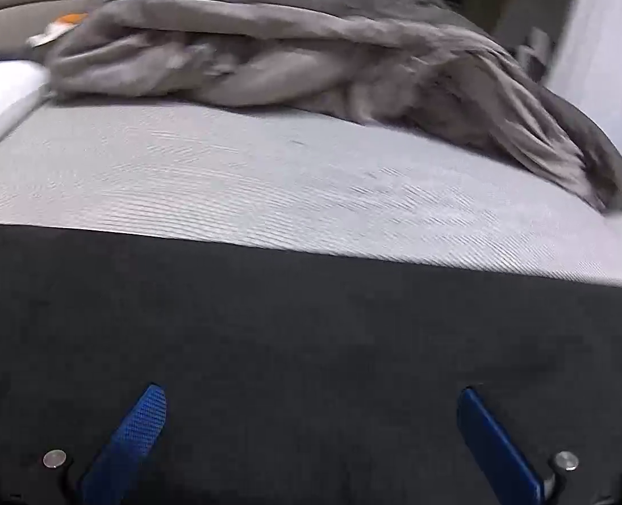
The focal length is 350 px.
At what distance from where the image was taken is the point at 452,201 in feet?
1.663

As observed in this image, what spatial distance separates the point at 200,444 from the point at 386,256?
251mm

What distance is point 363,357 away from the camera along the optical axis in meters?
0.237

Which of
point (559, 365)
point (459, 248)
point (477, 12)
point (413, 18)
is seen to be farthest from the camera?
point (477, 12)

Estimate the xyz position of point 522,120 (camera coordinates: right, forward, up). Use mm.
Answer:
(434, 600, 285)

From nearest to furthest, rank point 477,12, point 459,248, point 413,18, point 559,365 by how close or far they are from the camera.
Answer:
1. point 559,365
2. point 459,248
3. point 413,18
4. point 477,12

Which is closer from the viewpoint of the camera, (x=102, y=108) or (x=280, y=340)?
(x=280, y=340)

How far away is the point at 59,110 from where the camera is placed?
0.507 m

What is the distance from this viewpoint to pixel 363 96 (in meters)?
0.621

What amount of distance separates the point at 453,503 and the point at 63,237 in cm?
36.9

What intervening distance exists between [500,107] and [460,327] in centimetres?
53.0

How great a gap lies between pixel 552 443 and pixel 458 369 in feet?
0.356

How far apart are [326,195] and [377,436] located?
0.296m

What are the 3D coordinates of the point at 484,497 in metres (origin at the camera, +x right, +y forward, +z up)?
(0.112, 0.164, -0.154)

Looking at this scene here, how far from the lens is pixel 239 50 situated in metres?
0.536

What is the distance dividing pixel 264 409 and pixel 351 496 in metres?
0.072

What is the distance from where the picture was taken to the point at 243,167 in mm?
434

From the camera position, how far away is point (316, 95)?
613 mm

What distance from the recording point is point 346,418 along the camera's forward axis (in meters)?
0.197

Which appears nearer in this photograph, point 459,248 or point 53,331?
point 53,331

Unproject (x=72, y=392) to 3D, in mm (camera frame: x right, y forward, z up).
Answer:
(-145, 165, -80)

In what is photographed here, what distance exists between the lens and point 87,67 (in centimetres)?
47.3

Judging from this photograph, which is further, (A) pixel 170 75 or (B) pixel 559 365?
(A) pixel 170 75
